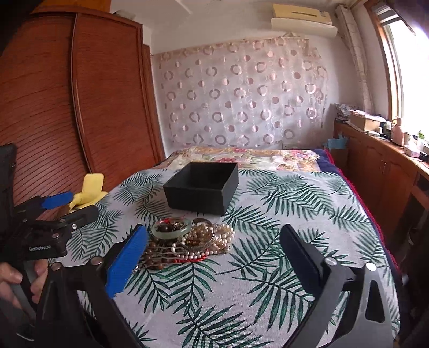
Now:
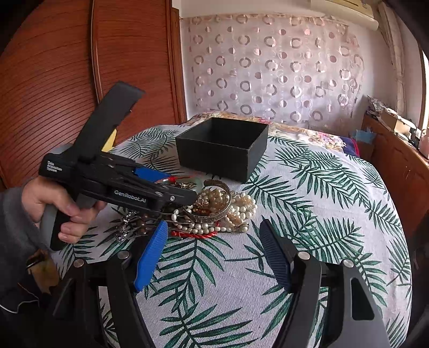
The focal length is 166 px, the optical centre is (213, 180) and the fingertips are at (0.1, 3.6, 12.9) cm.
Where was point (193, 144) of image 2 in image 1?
[178, 191]
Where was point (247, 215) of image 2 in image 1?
[228, 240]
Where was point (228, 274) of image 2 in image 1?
[220, 283]
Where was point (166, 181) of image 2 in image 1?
[162, 222]
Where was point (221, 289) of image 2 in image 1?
[217, 294]
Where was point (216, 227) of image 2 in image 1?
[206, 252]
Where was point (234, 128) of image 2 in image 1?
[209, 171]
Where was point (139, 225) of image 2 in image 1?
[146, 258]
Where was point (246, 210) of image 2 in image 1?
[226, 236]
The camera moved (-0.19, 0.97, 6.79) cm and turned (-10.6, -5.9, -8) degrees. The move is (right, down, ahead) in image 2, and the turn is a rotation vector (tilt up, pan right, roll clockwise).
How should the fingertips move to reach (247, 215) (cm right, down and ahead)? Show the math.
In image 1: (228, 240)
Lens distortion: small
Without the rotation = (228, 240) rotated by (10.6, 5.9, 8) degrees = (238, 210)
Parallax in x = 238 - 247 = -9 px, too small to triangulate
Depth by eye: about 19.0 cm
Right of the camera: about 4.0 cm
Down from the camera: about 4.2 cm
Offset = (right, down, depth) - fingertips = (4.0, 4.2, 19.0) - (0.1, 3.6, 12.9) = (3.9, 0.6, 6.1) cm
Would the fingertips close on that exact spot? no
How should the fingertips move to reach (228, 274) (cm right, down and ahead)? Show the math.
In image 1: (220, 283)
Lens distortion: too large to triangulate
Depth by eye: about 14.1 cm
Right of the camera: about 1.4 cm
Down from the camera: about 9.1 cm
Offset = (right, down, depth) - fingertips = (1.4, 9.1, 14.1) - (0.1, 3.6, 12.9) = (1.3, 5.5, 1.2) cm
Would the fingertips close on that exact spot? no
